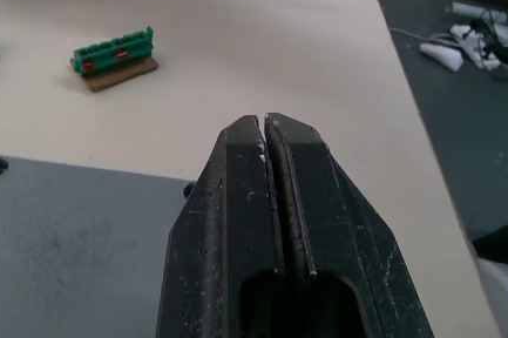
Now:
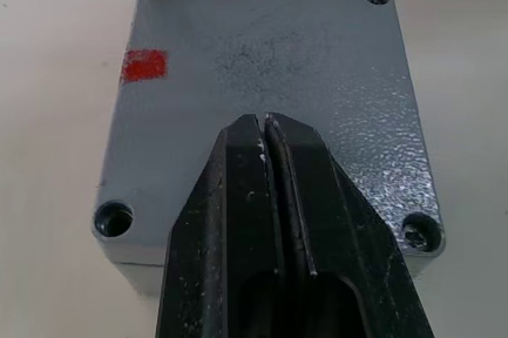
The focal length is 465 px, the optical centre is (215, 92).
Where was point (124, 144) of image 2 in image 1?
out of view
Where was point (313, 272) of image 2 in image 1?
on the gripper
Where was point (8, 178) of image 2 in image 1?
out of view
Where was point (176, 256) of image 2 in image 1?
on the gripper
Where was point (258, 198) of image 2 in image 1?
on the gripper
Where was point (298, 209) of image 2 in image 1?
on the gripper
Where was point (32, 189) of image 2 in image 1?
out of view
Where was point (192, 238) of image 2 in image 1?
on the gripper
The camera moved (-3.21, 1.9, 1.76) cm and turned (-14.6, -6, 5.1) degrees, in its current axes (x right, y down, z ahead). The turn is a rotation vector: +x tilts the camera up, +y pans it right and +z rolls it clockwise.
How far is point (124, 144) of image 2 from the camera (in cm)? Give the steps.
Match in image 1: out of view, so can't triangulate
Depth by eye ≈ 9.4 cm
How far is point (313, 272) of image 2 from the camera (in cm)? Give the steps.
Match in image 1: it moves with the camera, so can't triangulate
Depth by eye ≈ 5.6 cm
